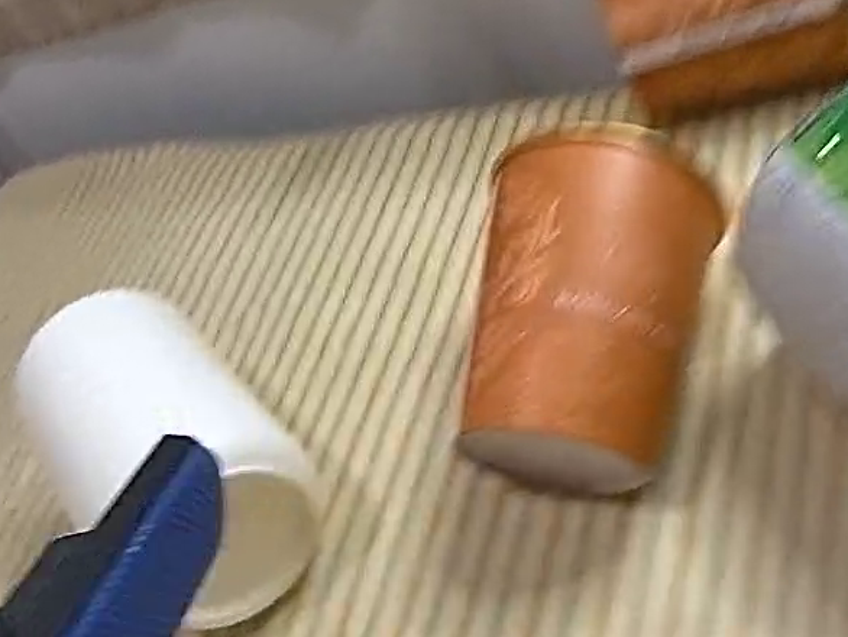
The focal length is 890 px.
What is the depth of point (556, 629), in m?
0.218
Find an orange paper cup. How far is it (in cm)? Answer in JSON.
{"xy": [586, 309], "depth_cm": 22.1}
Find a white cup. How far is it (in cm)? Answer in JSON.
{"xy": [145, 410], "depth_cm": 22.2}
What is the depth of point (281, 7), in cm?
42.7
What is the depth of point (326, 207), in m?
0.374
